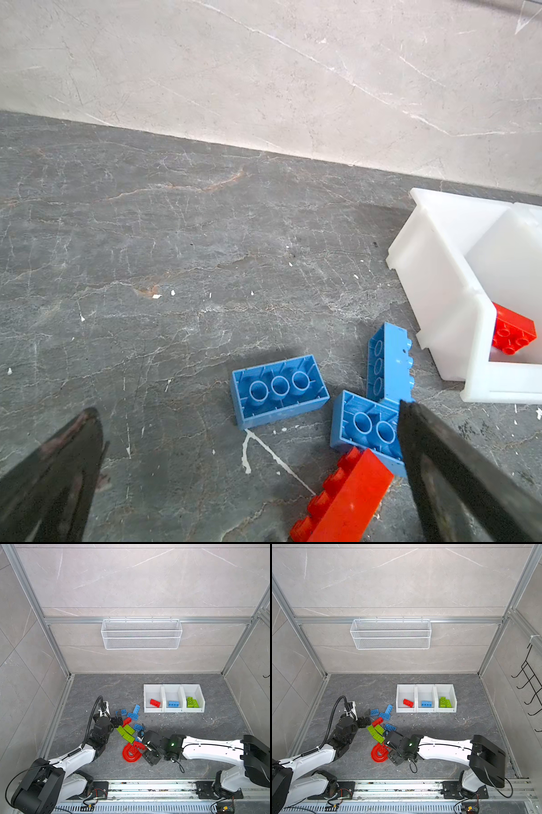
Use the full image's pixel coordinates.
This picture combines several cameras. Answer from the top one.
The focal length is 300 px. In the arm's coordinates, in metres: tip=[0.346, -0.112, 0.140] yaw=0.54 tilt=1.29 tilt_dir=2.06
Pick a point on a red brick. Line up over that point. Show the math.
Red brick: pixel (346, 501)
Where the gripper would land: (215, 514)
Offset right in the image ≈ 0.070 m
Offset up in the image ≈ 0.001 m
Image right, in the arm's axes = (cos(yaw), sin(yaw)) = (cos(0.54), sin(0.54)) = (0.858, 0.514)
Image up, in the arm's axes = (-sin(yaw), cos(yaw)) = (-0.514, 0.858)
Move = offset right × image right + offset up × image up = 0.070 × (0.858, 0.514) + 0.001 × (-0.514, 0.858) = (0.060, 0.037) m
Target = tip + move = (0.346, -0.112) + (0.060, 0.037) = (0.406, -0.075) m
Length of the move = √(0.060² + 0.037²) = 0.070 m
Lined up before the move (within 0.02 m)? 0.070 ≥ 0.02, so no
